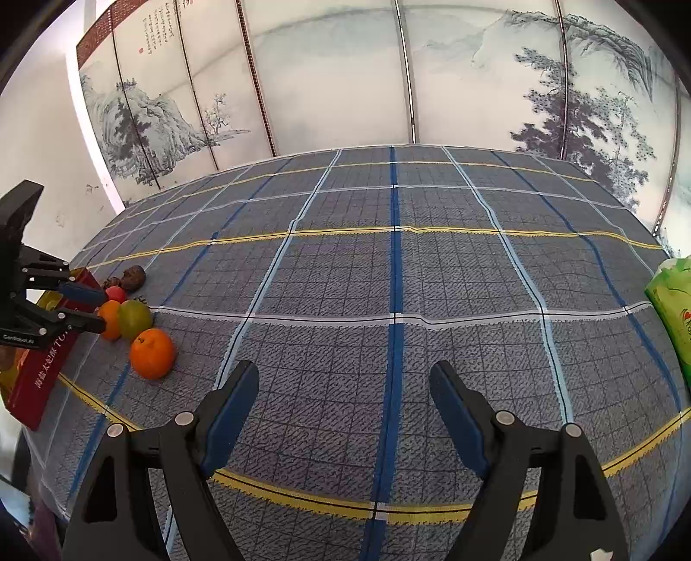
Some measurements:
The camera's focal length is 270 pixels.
Could you estimate how far pixel x=220, y=194 is from the camera? (Unit: centimeters) Don't use digits.
Forty-one centimetres

Quick one: depth of pixel x=223, y=203? (Unit: centimeters) Don't use digits.
Thirty-seven centimetres

How far from the camera would you say pixel x=160, y=298 is? (Unit: centimeters) Don't use digits.
Twenty-two centimetres

Check: pixel x=451, y=343 nearer than 10 centimetres to camera? Reply YES or NO.
NO

Which would the camera see as farther away: pixel x=441, y=499 or pixel x=142, y=236?
Pixel x=142, y=236

what's the real distance pixel x=220, y=194 to pixel x=223, y=203
(Unit: centimeters) Don't use digits.
Six centimetres

What's the distance to pixel x=452, y=213 from the camera position? (Unit: centimeters) Don't use digits.
Twenty-five centimetres

